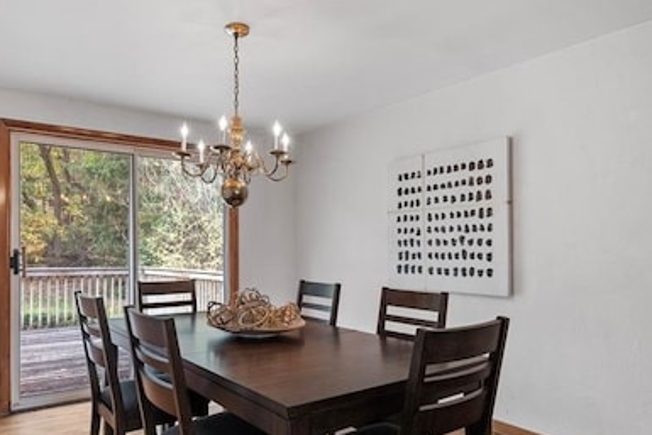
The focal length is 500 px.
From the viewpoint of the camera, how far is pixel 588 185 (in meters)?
2.85

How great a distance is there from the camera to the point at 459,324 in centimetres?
337

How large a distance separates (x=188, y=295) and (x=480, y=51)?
7.39 ft

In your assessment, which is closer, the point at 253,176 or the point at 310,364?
the point at 310,364

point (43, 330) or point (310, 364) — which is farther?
point (43, 330)

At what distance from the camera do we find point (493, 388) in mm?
1679

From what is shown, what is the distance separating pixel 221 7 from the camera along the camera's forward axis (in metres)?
2.31

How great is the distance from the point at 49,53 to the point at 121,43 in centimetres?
46

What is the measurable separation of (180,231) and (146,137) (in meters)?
0.82

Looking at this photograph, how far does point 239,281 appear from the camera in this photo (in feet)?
14.6

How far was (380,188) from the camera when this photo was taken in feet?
13.1

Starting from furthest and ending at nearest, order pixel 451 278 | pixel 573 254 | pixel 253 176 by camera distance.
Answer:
1. pixel 253 176
2. pixel 451 278
3. pixel 573 254

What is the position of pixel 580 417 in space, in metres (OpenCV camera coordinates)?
(1.36, 1.09, 2.81)

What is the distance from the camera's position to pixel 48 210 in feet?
11.5

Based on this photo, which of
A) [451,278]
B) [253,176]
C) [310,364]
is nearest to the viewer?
[310,364]

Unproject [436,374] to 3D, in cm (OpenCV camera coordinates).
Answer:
(31, 46, 147)

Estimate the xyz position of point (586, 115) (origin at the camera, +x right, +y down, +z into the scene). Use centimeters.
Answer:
(137, -53, 288)

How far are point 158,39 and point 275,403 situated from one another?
2.06 m

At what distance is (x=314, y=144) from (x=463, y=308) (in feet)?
6.86

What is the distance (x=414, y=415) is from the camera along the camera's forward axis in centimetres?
142

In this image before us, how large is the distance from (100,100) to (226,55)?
1.33m

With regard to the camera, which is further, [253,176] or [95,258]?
[253,176]

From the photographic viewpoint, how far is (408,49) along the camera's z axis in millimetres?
2923
